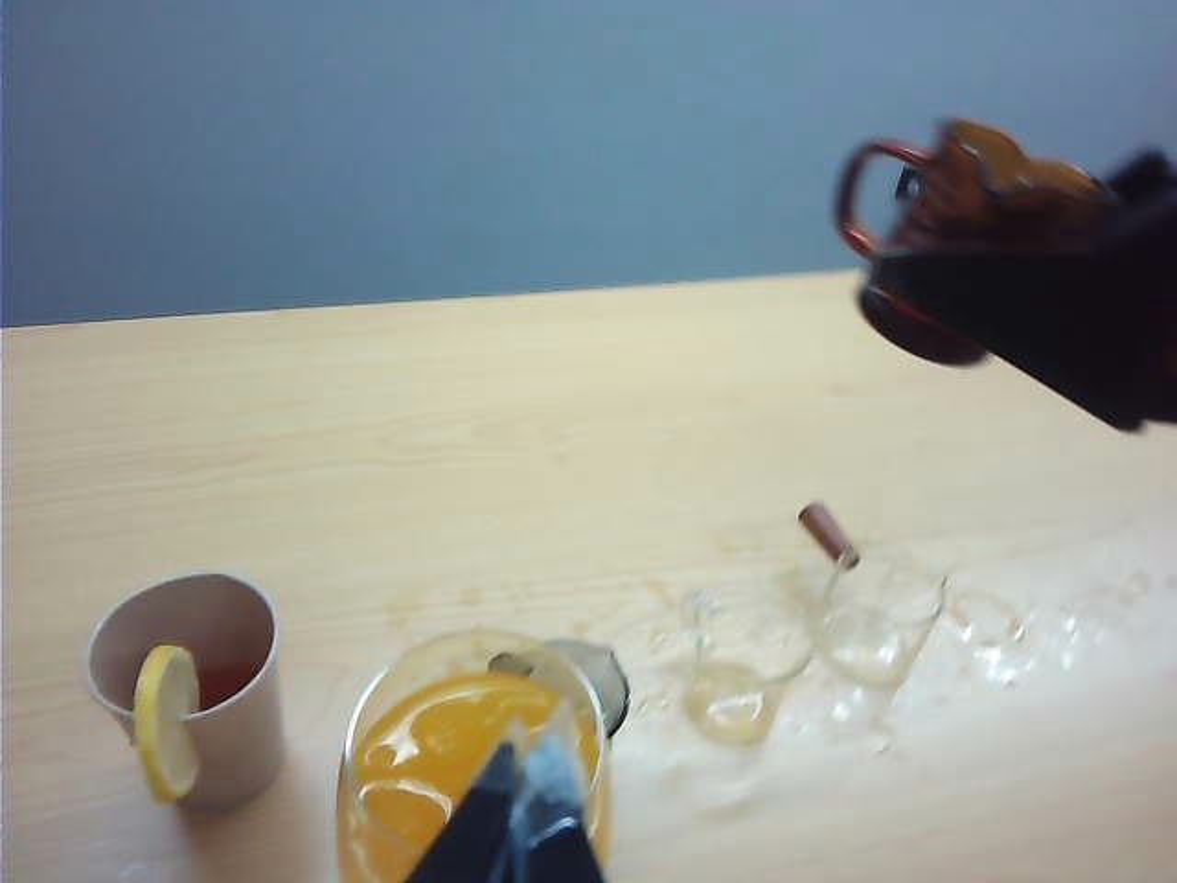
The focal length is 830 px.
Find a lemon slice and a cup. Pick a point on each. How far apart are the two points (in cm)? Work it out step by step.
Lemon slice: pixel (166, 688), depth ≈ 31.1 cm
Cup: pixel (210, 615), depth ≈ 38.4 cm
Gap across the image ≈ 2.2 cm
Depth gap = 38.4 − 31.1 = 7.3 cm
Total distance = √(gap across the image² + depth gap²) = √(2.2² + 7.3²) = 7.6 cm
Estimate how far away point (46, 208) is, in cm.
70.3
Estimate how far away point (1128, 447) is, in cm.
68.7
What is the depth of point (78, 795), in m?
0.386
